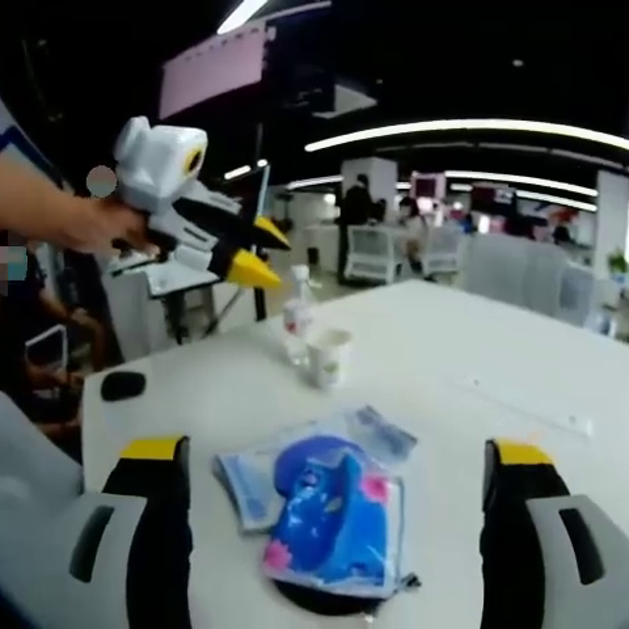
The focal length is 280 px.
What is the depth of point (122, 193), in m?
0.167
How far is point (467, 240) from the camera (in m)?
2.859
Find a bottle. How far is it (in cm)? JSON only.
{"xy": [298, 311], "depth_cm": 46.9}
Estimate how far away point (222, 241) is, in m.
0.223
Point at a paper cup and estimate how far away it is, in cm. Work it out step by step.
Position in the image: (329, 346)
Edge pixels: (329, 329), (329, 388)
Size in the image = 388 − 329 = 59 px
Real size ≈ 9.6 cm
Distance = focal length × real size / size in the image = 280 × 9.6 / 59 = 45.6 cm
